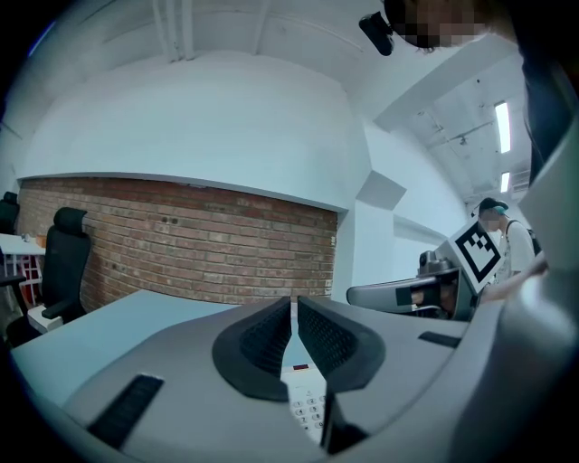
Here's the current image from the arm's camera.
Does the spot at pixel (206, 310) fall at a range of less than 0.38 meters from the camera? no
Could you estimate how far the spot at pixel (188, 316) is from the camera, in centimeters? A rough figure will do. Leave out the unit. 47
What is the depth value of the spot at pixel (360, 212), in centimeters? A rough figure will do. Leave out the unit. 83
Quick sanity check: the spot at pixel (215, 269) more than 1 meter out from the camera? no
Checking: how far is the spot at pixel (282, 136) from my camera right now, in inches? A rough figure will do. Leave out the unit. 31
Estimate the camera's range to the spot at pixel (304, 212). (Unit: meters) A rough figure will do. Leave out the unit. 0.92
